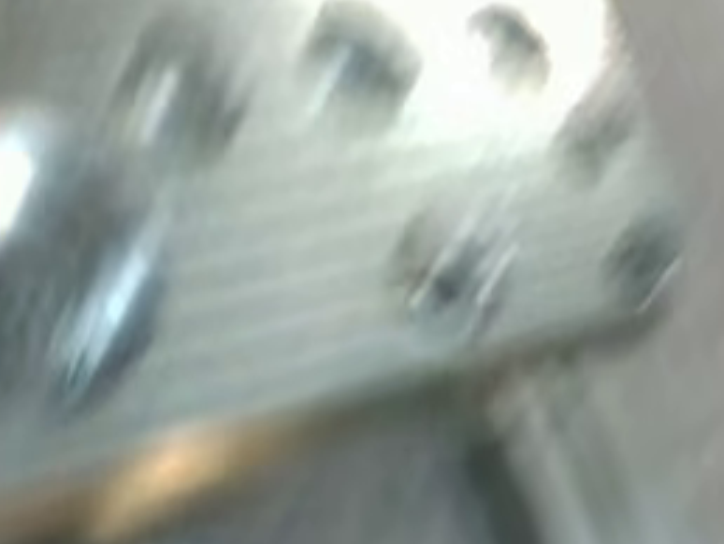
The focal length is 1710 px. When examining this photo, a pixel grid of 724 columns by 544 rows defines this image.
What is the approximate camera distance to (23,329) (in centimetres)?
23.3

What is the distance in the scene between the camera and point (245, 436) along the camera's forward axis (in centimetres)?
25.2

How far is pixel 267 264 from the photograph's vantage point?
249mm

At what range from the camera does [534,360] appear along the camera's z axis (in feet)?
0.942

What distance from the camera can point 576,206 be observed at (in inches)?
10.82

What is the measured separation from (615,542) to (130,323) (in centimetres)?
10.5

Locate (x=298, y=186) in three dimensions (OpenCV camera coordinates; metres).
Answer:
(-0.009, -0.013, 0.256)

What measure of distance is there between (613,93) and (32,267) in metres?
0.104

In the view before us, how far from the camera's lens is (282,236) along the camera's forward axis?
0.252 m

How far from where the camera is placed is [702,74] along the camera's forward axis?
1.243 ft

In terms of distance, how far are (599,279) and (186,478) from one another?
73mm

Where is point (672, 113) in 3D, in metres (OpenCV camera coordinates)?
(0.067, -0.034, 0.371)

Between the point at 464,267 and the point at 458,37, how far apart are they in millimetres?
39

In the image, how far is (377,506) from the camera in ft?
1.007

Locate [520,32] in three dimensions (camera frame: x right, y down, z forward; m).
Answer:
(0.026, -0.039, 0.283)

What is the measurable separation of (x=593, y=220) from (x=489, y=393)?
0.038 metres

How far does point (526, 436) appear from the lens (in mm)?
303

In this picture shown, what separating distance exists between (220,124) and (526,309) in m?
0.054
